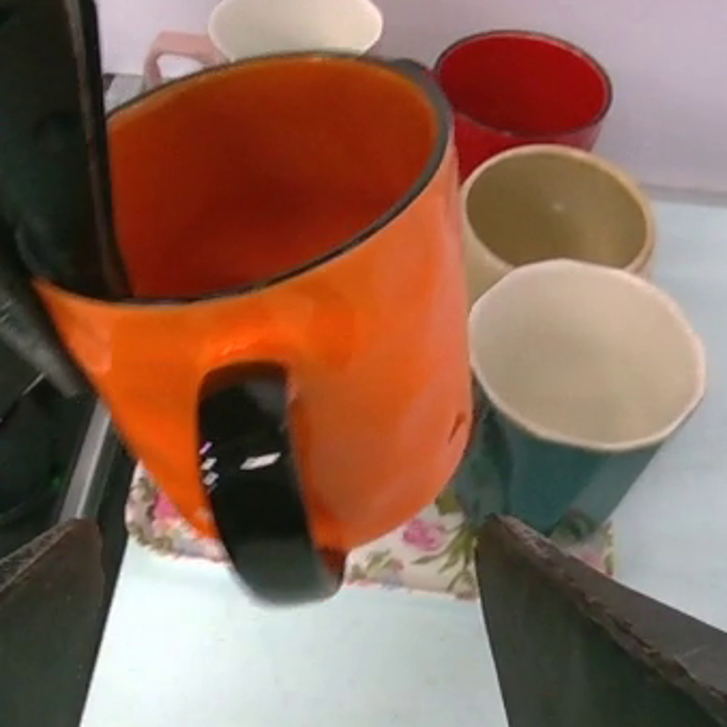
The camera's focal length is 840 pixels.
Taking horizontal pixel position as a number rising toward the right, does the red mug seen at (520, 86) score lower than the beige mug seen at (275, 16)?
No.

In the camera's view, shifting the gripper which way, right or left, would narrow the sideways gap to the red mug seen at (520, 86)?
Right.

Making a two-panel strip of the beige mug seen at (275, 16) and the green mug seen at (590, 361) arranged as they are in the photo, which panel goes on the right, the green mug seen at (590, 361) or the beige mug seen at (275, 16)?
The green mug.

Would a small pan to the left move the green mug seen at (590, 361) closer to the edge of the picture?
Yes.

